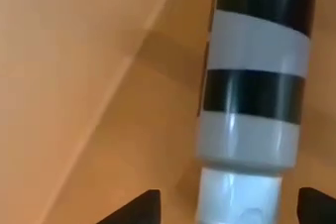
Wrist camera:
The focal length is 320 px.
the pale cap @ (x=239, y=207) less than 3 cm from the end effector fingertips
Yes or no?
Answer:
Yes
